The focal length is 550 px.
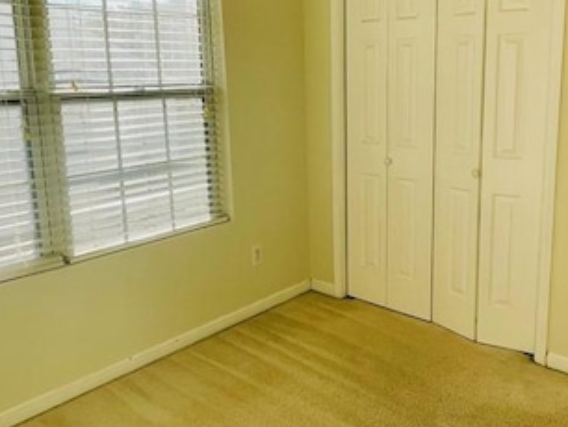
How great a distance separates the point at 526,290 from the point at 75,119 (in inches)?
85.8

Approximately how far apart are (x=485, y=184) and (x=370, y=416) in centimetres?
119

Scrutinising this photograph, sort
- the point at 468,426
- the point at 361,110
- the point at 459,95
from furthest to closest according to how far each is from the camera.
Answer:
the point at 361,110 > the point at 459,95 > the point at 468,426

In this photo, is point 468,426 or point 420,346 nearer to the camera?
point 468,426

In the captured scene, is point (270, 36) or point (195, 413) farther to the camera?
point (270, 36)

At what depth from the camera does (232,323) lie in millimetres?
3147

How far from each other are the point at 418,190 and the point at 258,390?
4.20ft

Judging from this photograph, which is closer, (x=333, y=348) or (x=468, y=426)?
(x=468, y=426)

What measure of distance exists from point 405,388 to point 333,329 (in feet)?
2.14

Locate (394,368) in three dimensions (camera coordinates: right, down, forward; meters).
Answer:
(0.54, 0.73, 2.61)

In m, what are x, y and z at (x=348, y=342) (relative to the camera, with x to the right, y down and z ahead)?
(0.35, 0.66, 2.88)

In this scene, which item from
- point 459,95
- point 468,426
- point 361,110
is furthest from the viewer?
point 361,110

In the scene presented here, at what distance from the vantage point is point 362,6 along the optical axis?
2877 millimetres

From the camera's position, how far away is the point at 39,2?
222 cm

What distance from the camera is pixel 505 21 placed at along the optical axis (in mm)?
2318

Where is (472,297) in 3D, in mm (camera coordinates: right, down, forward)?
(982, 431, 2761)

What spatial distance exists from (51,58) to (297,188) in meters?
1.56

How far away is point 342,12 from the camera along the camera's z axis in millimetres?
2974

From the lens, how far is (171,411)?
2.45m

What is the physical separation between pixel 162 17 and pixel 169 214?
95cm

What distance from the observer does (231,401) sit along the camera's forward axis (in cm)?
247

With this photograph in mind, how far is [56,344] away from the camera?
2.51 m

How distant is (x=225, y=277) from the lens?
3.09m
